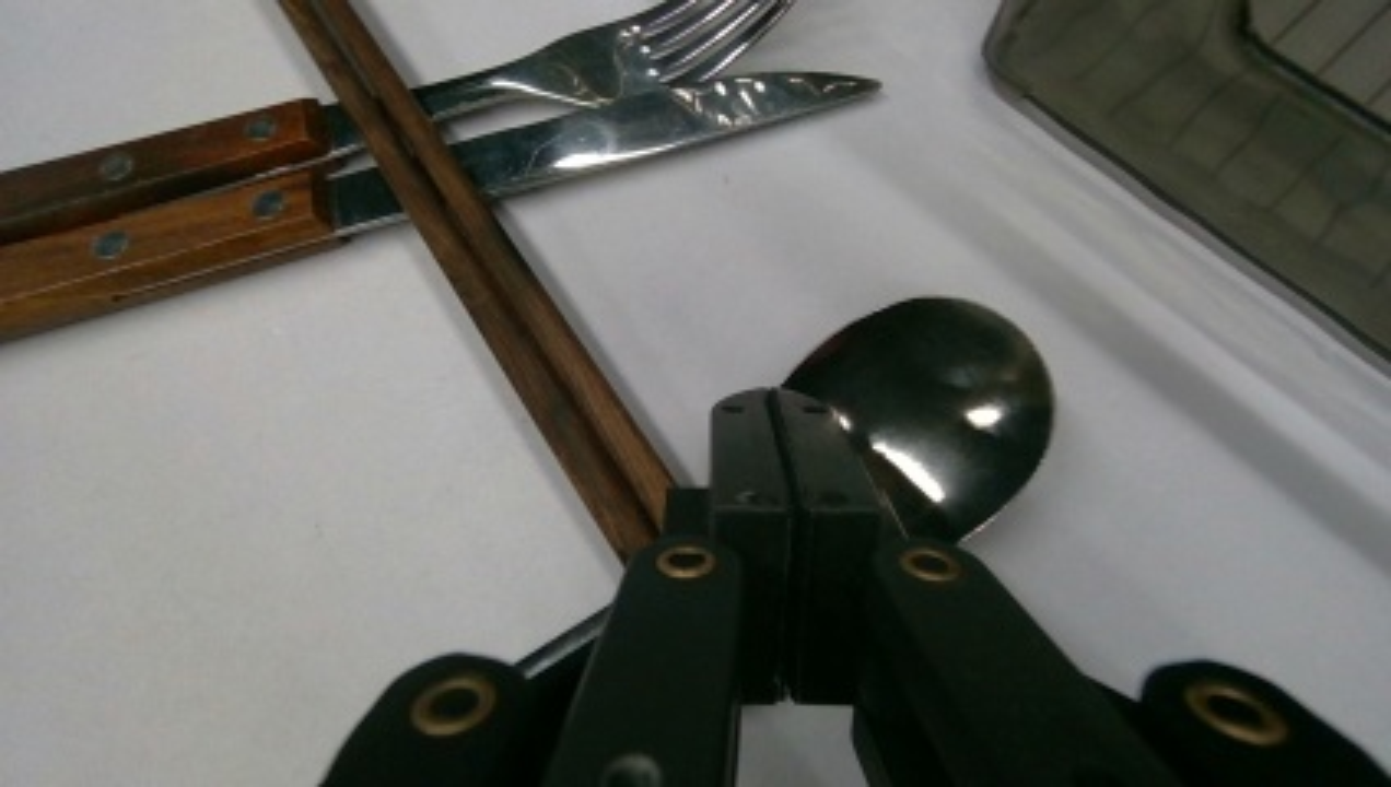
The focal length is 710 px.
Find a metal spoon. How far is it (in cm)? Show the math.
Pixel: (930, 375)
Edge pixels: (871, 320), (1015, 490)
Apparent size = √((1015 − 871)² + (490 − 320)²) = 223 px
Actual size ≈ 3.1 cm
Depth = focal length × actual size ÷ apparent size = 710 × 3.1 ÷ 223 = 9.9 cm
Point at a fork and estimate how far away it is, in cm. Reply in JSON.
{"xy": [677, 40], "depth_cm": 14.3}
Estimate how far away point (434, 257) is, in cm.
12.8
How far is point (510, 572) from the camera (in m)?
0.111
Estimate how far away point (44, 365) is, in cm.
12.7
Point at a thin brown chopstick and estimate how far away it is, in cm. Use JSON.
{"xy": [621, 513], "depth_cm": 9.5}
